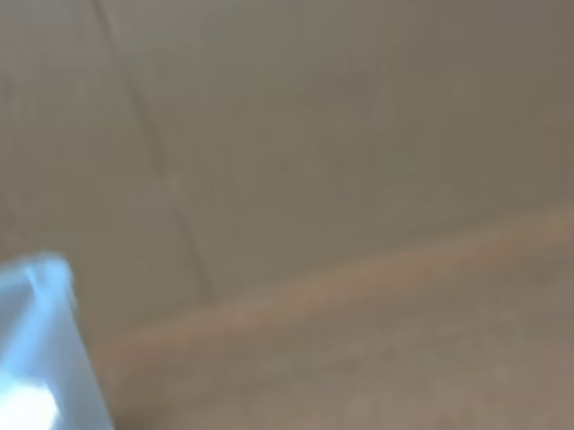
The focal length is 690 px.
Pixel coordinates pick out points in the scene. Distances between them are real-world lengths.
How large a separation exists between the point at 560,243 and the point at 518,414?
0.207 metres

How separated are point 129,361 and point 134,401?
0.068 m

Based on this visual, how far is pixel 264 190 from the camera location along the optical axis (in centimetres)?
61.5

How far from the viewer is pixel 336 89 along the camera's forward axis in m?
0.588

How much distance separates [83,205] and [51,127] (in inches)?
2.90

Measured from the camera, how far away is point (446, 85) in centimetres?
58.7

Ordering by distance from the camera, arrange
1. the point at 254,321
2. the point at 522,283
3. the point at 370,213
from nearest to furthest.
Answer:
the point at 522,283 → the point at 254,321 → the point at 370,213

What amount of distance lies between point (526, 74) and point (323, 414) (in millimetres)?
337

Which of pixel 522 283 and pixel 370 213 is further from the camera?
pixel 370 213

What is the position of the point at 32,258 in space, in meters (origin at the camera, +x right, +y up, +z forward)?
(-0.238, -0.041, 0.632)

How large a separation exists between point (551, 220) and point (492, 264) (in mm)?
81

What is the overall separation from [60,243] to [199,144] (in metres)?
0.162

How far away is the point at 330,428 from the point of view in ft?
1.362

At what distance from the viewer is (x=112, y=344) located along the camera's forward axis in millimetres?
623

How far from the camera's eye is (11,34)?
0.570m

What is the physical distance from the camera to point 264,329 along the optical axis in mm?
560

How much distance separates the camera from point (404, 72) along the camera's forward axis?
58.4 centimetres

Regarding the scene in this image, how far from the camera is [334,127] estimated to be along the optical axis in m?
0.598

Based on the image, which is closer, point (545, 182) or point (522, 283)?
point (522, 283)

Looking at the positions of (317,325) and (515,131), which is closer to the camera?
(317,325)

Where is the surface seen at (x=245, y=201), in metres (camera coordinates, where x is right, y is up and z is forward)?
(-0.037, 0.011, 0.618)

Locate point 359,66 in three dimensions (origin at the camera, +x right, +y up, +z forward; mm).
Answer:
(60, 123, 582)

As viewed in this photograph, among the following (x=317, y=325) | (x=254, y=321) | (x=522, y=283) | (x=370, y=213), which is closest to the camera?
(x=522, y=283)
